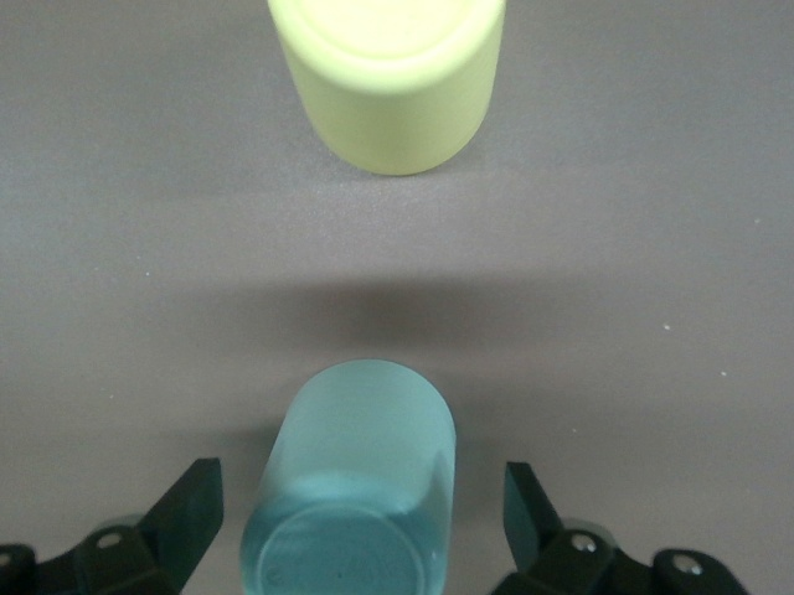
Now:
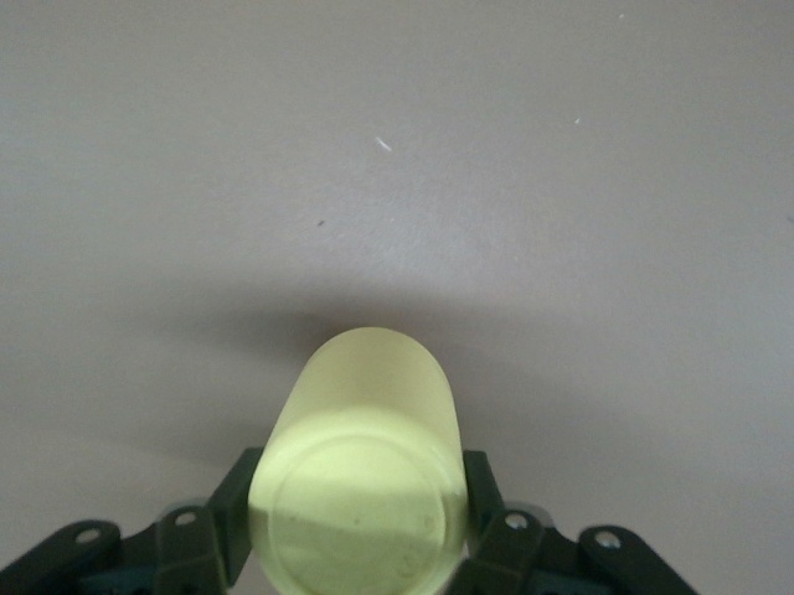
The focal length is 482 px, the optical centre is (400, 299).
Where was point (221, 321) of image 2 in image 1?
[163, 48]
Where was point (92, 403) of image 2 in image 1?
[52, 193]
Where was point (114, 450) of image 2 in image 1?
[94, 241]
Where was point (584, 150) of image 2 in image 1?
out of view
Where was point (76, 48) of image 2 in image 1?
out of view
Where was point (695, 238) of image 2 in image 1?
out of view
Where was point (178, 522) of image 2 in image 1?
on the gripper
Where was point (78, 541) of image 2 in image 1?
on the gripper
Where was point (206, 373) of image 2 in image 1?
[166, 118]
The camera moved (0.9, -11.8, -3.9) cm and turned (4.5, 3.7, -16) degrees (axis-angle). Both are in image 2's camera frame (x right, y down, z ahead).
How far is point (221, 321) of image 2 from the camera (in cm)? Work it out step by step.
Match in image 1: (163, 48)
Lens distortion: small
Without the rotation = (163, 48) rotated by (-4.5, -3.7, 16) degrees = (208, 29)
Parallax in y = 29 - 321 = -292 px
Pixels from centre = 29 - 299 = -270 px
Depth = (focal length × move down - pixels from centre × move ahead) / parallax = (482 × (-11.8) - (-270) × (-3.9)) / (-292) = (-5687.6 - 1053) / (-292) = -6740.6 / (-292) = 23.1 cm
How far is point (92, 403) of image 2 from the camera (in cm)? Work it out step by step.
Match in image 1: (52, 193)
Lens distortion: small
Without the rotation = (52, 193) rotated by (-4.5, -3.7, 16) degrees = (51, 130)
Parallax in y = 130 - 403 = -273 px
Pixels from centre = 130 - 299 = -169 px
Depth = (focal length × move down - pixels from centre × move ahead) / parallax = (482 × (-11.8) - (-169) × (-3.9)) / (-273) = (-5687.6 - 659.1) / (-273) = -6346.7 / (-273) = 23.2 cm
